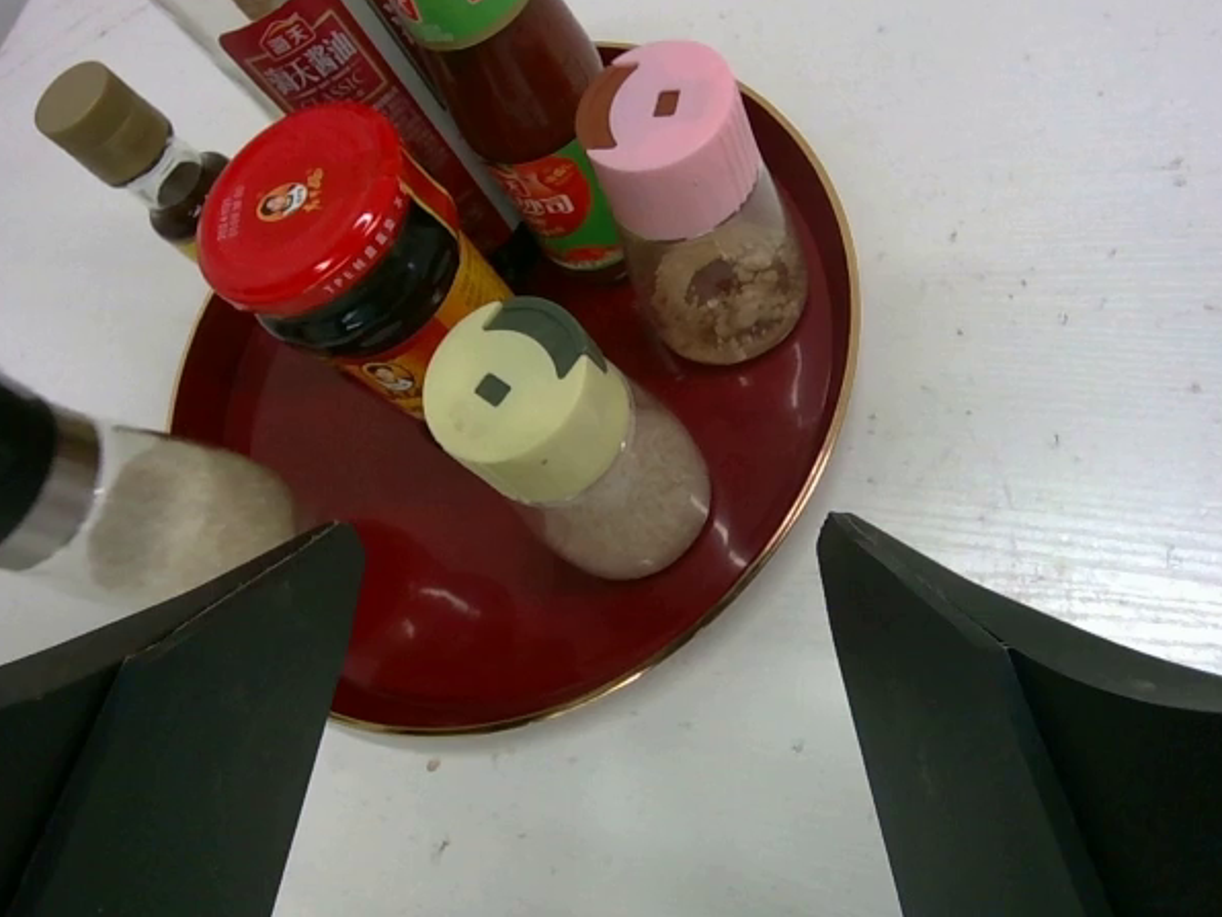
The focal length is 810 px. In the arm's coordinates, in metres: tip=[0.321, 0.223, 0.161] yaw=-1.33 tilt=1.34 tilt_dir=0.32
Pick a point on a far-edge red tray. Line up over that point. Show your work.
Far-edge red tray: pixel (480, 634)
Spot straight below the gripper: (743, 663)
Error right in the picture ≈ -0.096 m
Error up in the picture ≈ 0.016 m
Picture right, in the arm's axes = (cos(yaw), sin(yaw)) = (cos(-1.33), sin(-1.33)) = (0.238, -0.971)
Picture up, in the arm's axes = (-sin(yaw), cos(yaw)) = (0.971, 0.238)
Move = error right × picture right + error up × picture up = -0.096 × (0.238, -0.971) + 0.016 × (0.971, 0.238) = (-0.007, 0.097) m
Target = tip + move = (0.321, 0.223) + (-0.007, 0.097) = (0.314, 0.320) m
Length of the move = √((-0.007)² + 0.097²) = 0.097 m
Lined up before the move (within 0.02 m)? 0.097 ≥ 0.02, so no
